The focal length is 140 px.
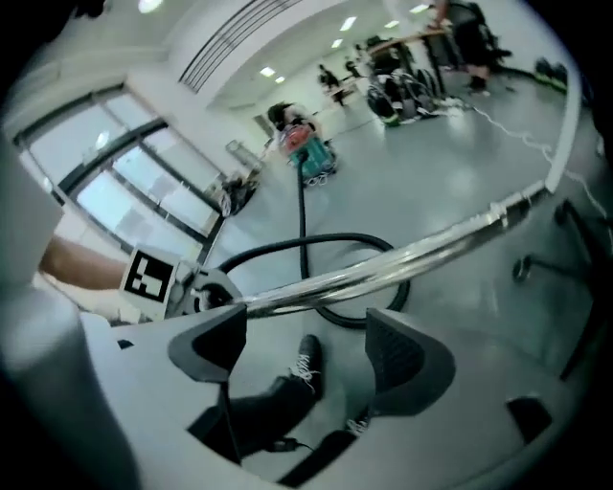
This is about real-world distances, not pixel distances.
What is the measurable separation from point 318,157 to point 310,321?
3.883ft

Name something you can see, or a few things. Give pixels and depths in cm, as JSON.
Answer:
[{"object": "vacuum cleaner", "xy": [308, 158], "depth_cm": 111.9}]

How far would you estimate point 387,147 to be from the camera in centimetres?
92.0

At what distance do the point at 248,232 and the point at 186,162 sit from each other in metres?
2.60

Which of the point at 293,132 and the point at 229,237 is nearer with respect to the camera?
the point at 293,132

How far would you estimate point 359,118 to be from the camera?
1659 mm

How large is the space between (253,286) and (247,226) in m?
1.02

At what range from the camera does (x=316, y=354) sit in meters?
0.46

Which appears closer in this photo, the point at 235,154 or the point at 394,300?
the point at 394,300

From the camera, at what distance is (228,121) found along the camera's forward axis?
3489mm

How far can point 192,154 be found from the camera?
261.2cm

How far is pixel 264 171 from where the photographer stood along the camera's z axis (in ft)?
10.64

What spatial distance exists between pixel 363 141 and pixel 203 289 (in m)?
1.63

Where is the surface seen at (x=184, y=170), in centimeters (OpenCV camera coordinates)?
(-246.5, -145.1, 236.3)

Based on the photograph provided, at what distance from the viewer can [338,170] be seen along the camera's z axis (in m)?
1.15

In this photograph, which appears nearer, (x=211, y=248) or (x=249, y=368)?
(x=249, y=368)

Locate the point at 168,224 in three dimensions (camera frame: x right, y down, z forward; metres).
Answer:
(-2.249, -0.262, 1.909)

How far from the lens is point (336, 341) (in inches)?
19.06
